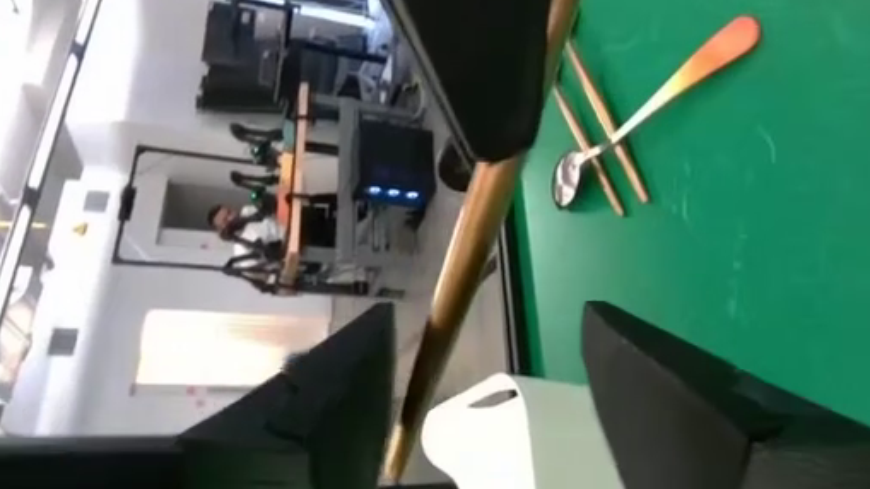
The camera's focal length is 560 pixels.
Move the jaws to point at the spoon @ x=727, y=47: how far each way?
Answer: Right 12.0 cm, up 4.9 cm.
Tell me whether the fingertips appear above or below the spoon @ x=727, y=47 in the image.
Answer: Below.
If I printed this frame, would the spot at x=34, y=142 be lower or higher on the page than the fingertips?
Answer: Higher.
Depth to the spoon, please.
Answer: Approx. 24.9 cm.
